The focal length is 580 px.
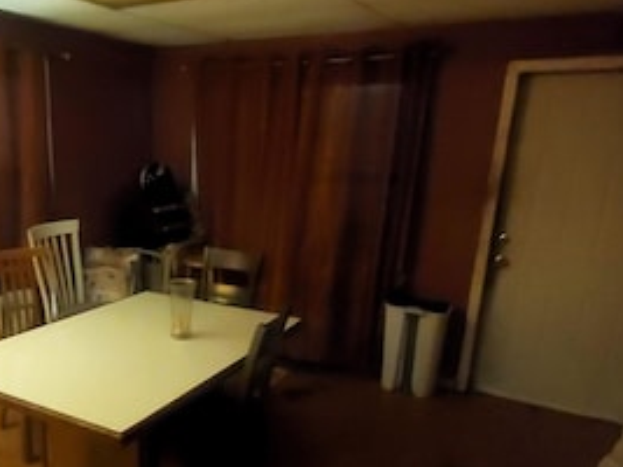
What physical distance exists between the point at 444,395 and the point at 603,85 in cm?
192

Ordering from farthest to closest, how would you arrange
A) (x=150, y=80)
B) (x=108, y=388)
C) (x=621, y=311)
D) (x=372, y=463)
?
(x=150, y=80) → (x=621, y=311) → (x=372, y=463) → (x=108, y=388)

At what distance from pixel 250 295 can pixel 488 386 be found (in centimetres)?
171

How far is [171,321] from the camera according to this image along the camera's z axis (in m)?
2.57

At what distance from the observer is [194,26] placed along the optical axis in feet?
11.8

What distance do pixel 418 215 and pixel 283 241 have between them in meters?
0.88

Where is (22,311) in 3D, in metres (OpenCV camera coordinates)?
(-1.49, 0.40, 2.71)

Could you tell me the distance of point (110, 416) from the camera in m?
1.64

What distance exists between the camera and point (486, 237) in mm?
3748

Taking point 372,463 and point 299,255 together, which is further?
point 299,255

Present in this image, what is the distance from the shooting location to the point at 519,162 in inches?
146

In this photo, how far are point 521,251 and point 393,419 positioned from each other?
1.25m

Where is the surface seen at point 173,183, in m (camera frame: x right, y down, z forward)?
(-1.07, -0.36, 4.26)

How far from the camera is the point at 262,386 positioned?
7.27 ft

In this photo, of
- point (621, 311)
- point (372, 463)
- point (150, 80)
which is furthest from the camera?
point (150, 80)

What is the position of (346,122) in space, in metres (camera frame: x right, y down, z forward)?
(0.16, -0.68, 3.90)

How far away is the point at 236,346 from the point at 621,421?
246 centimetres

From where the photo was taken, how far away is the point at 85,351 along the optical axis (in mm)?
2148

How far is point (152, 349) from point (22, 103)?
193 cm

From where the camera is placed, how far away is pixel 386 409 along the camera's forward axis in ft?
11.6

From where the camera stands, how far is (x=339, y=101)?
389 centimetres

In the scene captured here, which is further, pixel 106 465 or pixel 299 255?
pixel 299 255

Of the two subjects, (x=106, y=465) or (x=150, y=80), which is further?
(x=150, y=80)
